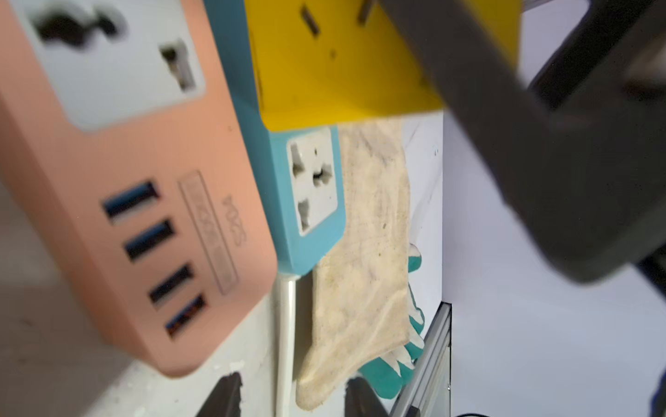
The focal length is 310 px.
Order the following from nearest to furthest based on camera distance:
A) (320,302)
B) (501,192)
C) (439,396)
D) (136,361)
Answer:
(501,192) → (136,361) → (320,302) → (439,396)

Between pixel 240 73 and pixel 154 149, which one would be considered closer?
pixel 154 149

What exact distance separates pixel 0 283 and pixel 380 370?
0.241 m

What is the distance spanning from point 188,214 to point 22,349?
53 mm

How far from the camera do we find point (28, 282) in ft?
0.230

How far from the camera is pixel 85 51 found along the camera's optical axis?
0.185 ft

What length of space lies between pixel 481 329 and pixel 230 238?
1.877 feet

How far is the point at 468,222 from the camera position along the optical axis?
0.507 meters

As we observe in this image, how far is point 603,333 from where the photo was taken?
1.574ft

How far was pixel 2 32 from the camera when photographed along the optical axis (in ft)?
0.151

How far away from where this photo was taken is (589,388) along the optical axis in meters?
0.510

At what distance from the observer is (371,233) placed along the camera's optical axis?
21.4 cm

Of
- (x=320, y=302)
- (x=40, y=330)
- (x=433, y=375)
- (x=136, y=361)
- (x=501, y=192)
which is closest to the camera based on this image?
(x=501, y=192)

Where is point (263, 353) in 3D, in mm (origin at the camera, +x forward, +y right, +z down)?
(148, -35, 67)

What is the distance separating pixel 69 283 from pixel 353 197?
0.143 m

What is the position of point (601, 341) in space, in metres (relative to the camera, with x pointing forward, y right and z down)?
(0.484, 0.377, 0.177)

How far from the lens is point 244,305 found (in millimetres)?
93

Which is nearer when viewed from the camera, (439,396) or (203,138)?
(203,138)

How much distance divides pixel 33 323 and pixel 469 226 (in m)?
0.522

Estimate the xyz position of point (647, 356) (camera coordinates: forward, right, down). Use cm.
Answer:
(46.8, 42.0, 18.9)

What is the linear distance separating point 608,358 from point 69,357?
0.638m

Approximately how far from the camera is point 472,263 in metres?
0.526

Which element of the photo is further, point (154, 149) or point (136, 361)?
point (136, 361)
